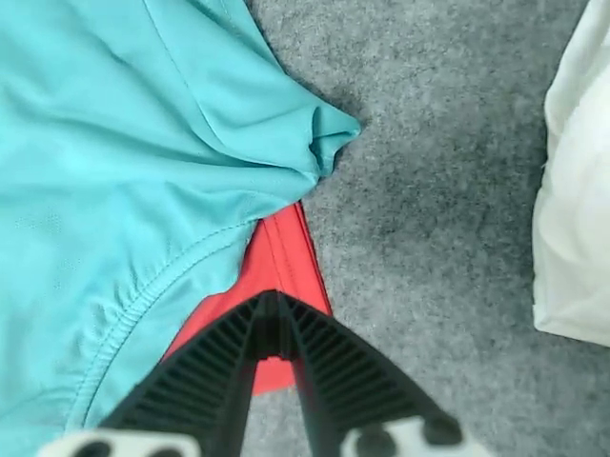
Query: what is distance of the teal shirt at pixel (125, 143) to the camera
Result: ~19.0 centimeters
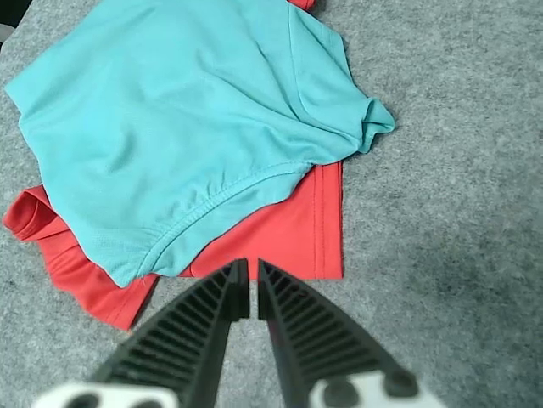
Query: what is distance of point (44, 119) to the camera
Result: ~31.4 centimeters
